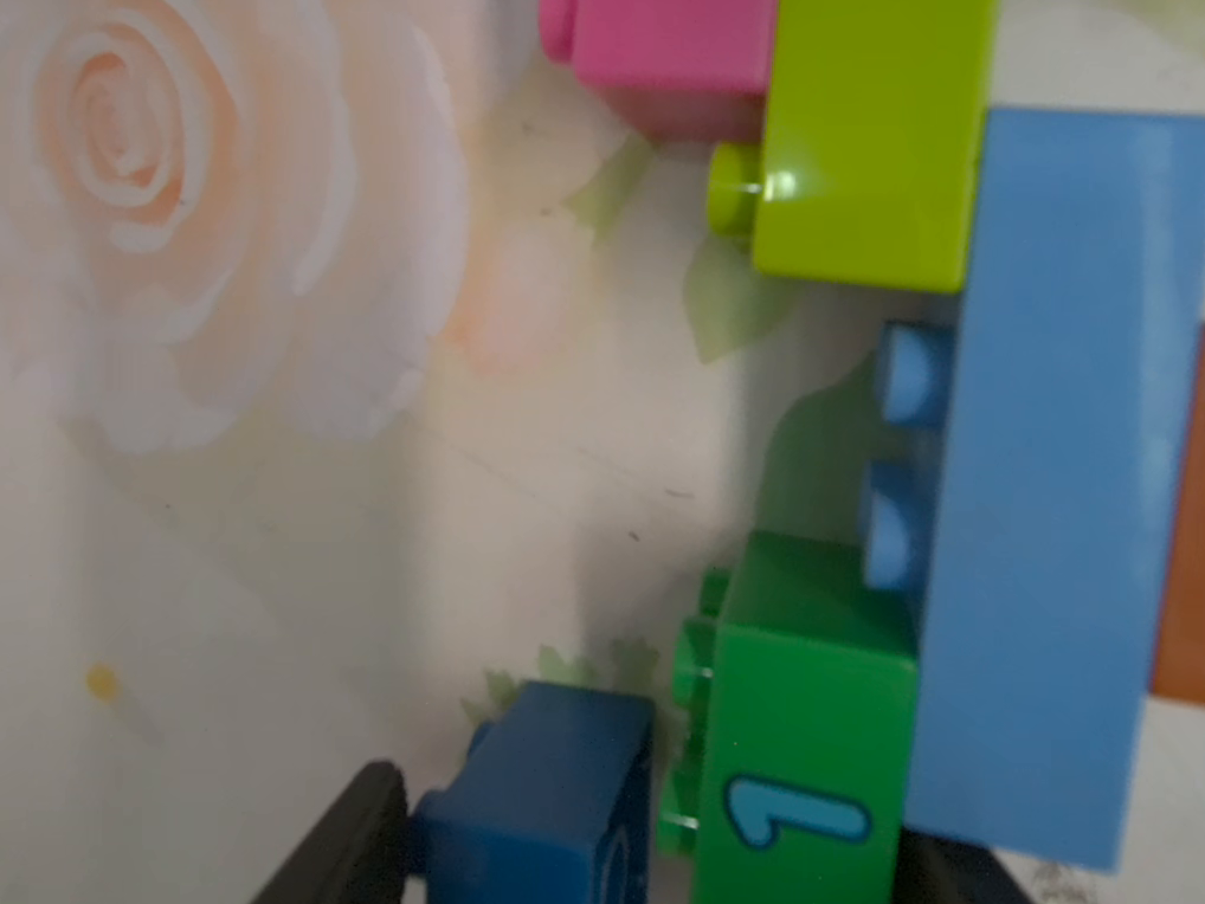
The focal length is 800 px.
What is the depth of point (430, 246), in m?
0.119
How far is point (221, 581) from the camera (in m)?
0.132
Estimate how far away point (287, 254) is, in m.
0.125
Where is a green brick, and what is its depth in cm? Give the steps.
Location: (786, 782)
Edge pixels: (690, 742), (906, 768)
Size in the image = √((906 − 690)² + (768 − 742)²) = 218 px
Real size ≈ 2.2 cm
Depth = focal length × real size ÷ size in the image = 800 × 2.2 ÷ 218 = 8.1 cm
